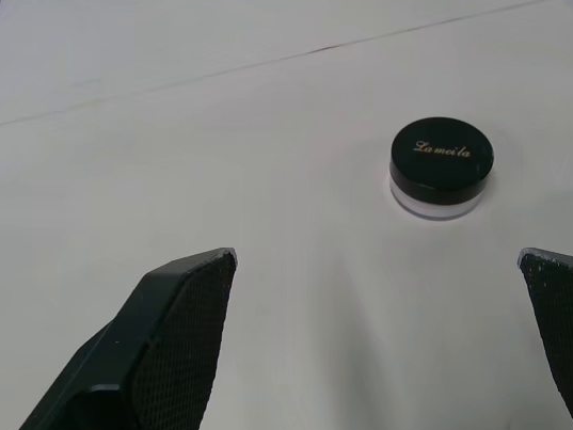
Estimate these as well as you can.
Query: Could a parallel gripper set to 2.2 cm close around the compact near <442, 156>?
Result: No
